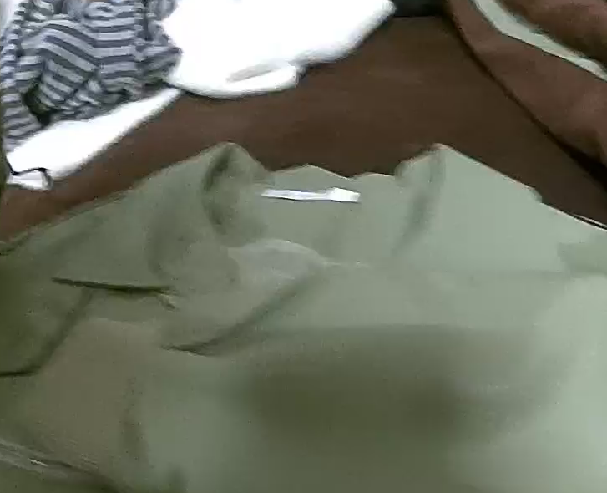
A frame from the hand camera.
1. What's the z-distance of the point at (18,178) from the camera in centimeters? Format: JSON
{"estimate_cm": 48.1}
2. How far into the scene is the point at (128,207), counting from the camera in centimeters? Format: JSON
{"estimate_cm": 36.3}
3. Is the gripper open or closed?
I can't tell, because the gripper's jaws aren't clearly visible in this photo.
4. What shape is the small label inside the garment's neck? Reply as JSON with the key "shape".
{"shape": "thin rectangle"}
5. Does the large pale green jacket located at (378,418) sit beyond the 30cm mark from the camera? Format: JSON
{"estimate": false}
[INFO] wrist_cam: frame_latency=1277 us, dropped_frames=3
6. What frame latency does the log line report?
1277 us
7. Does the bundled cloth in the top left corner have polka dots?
No, it has stripes.
